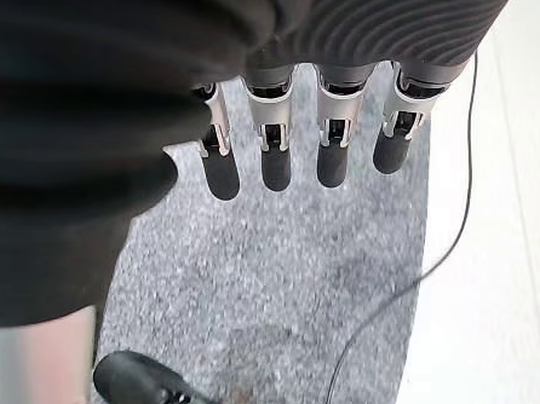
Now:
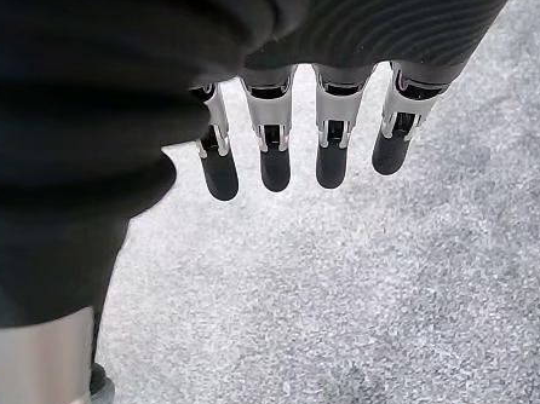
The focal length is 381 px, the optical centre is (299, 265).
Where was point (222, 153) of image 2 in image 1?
on the gripper
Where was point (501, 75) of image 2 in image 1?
hidden
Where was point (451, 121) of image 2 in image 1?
hidden
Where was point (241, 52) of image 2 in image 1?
on the gripper
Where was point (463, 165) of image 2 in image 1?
hidden
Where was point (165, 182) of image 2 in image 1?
on the gripper
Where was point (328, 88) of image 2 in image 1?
on the gripper
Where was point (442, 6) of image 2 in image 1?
on the gripper
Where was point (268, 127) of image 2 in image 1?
on the gripper
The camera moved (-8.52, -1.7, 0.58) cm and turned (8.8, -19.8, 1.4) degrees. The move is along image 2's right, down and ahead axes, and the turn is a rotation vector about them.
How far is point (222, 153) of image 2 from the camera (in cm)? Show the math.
Same point in image 1: it moves with the camera, so can't triangulate
Depth by eye ≈ 14.7 cm
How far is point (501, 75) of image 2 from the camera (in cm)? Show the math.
Same point in image 1: hidden, so can't triangulate
Depth by eye ≈ 73.3 cm
